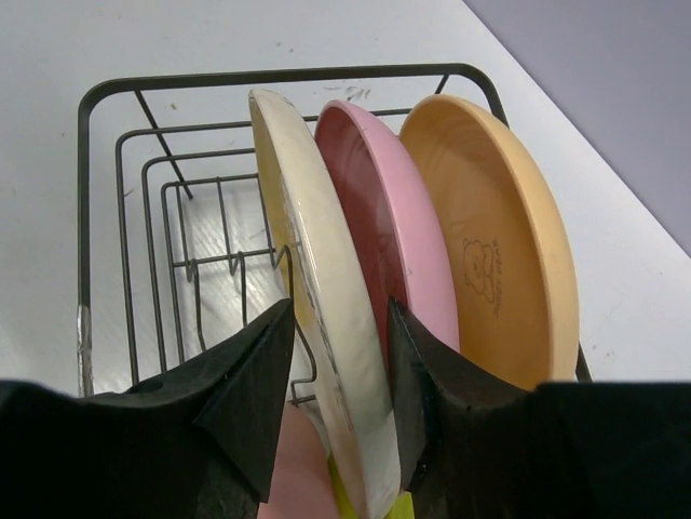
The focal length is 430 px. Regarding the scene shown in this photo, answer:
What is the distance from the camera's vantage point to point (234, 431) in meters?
0.077

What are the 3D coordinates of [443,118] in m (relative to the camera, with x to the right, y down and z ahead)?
(0.047, -0.072, 0.220)

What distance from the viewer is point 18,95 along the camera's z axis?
1.086 ft

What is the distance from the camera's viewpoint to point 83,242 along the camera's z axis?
20.9 centimetres

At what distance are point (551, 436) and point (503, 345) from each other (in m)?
0.201

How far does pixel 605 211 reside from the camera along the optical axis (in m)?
0.409

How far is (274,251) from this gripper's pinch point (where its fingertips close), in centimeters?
19.7

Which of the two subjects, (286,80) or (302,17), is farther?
(302,17)

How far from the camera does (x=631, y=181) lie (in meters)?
0.416

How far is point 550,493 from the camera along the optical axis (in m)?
0.032

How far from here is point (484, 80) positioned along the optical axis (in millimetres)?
276

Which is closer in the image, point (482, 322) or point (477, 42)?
point (482, 322)

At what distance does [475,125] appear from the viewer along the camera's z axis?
0.607ft

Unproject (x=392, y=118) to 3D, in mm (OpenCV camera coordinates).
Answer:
(35, -127, 389)

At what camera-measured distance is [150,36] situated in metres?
0.367

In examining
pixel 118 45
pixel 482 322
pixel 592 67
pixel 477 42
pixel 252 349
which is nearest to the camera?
pixel 252 349

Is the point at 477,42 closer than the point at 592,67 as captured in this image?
No

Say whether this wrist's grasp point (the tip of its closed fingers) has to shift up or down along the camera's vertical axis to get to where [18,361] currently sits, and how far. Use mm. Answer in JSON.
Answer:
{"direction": "down", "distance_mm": 52}

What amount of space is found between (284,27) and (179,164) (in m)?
0.168

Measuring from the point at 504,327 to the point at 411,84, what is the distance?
27.4 cm

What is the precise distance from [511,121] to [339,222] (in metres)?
0.351

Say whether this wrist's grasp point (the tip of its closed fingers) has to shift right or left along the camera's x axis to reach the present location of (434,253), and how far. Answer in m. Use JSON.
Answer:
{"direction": "right", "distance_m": 0.033}

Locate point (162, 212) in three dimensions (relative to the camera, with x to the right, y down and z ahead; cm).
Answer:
(-15.0, -3.5, 33.0)

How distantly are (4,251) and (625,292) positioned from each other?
51.2cm

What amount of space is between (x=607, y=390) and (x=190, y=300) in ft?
1.043

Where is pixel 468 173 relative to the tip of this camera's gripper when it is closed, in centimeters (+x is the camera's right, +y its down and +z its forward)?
(6.8, -6.4, 8.3)

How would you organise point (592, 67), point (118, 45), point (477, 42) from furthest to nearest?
1. point (477, 42)
2. point (592, 67)
3. point (118, 45)
